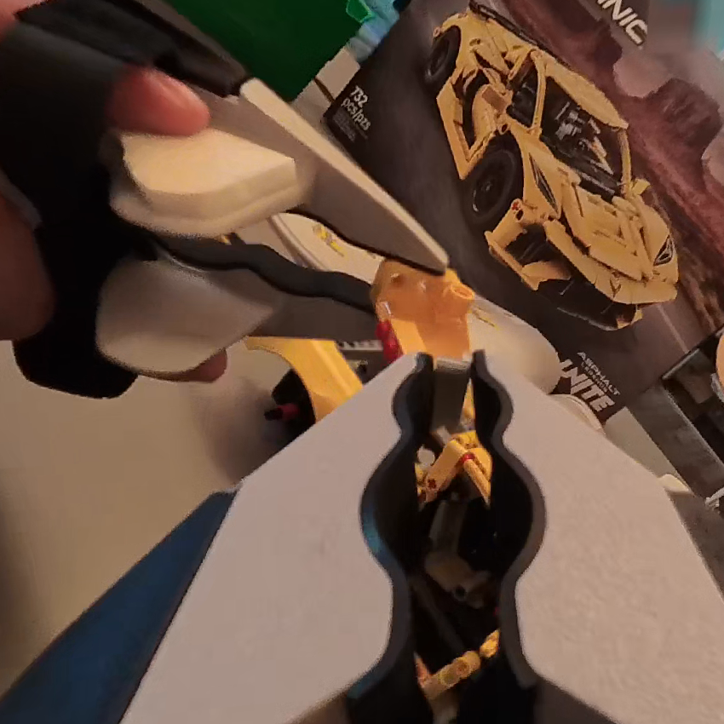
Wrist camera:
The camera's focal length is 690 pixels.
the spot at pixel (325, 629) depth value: 0.07 metres
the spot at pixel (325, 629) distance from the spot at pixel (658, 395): 3.89 metres
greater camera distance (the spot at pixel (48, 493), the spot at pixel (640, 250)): The spot at pixel (640, 250)
